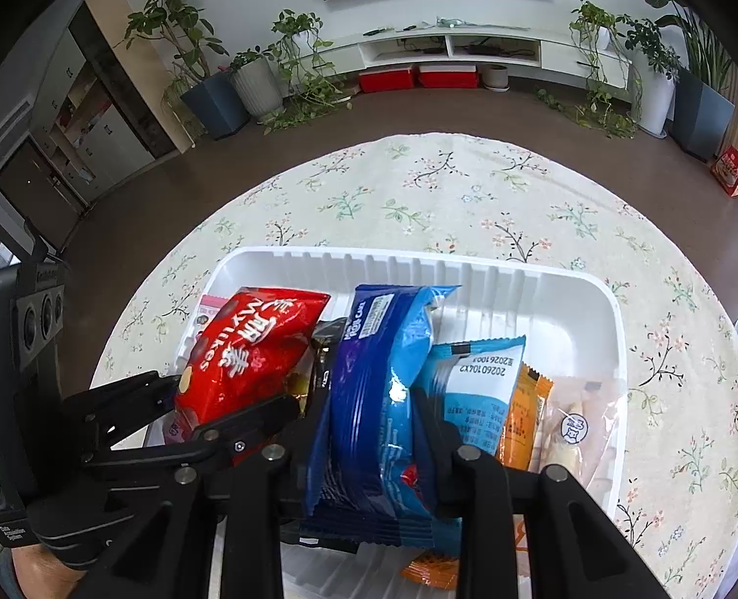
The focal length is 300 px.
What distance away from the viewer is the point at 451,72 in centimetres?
131.1

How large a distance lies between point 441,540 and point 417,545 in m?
0.012

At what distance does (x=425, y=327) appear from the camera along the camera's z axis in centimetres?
11.7

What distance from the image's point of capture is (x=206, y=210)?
1343 mm

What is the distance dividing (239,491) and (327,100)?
6.404 ft

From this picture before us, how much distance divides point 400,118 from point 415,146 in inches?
50.10

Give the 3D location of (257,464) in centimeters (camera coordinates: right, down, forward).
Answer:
(-3.0, 4.3, 6.6)

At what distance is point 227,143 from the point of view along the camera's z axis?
180.1 cm

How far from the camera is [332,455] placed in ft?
0.325

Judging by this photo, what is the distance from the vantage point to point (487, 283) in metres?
0.160

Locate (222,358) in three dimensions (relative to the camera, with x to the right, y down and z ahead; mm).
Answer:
(-74, 29, 136)

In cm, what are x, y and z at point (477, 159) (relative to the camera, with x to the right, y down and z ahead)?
(10.1, -13.4, 24.6)

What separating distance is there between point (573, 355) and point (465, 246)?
4.09 inches

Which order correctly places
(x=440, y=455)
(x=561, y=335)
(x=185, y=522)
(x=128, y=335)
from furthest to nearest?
(x=128, y=335)
(x=561, y=335)
(x=440, y=455)
(x=185, y=522)

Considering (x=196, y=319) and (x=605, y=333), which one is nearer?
(x=605, y=333)

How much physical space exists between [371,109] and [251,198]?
1.470 m

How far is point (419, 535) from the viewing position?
0.088m

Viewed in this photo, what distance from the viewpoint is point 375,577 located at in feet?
0.339

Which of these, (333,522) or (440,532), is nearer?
(440,532)

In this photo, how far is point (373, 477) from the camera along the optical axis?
0.304 feet

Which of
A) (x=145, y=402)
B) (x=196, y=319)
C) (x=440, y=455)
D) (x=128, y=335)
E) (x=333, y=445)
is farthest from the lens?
(x=128, y=335)

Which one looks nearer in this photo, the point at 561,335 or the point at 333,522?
the point at 333,522

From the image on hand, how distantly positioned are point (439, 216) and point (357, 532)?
21.4 cm
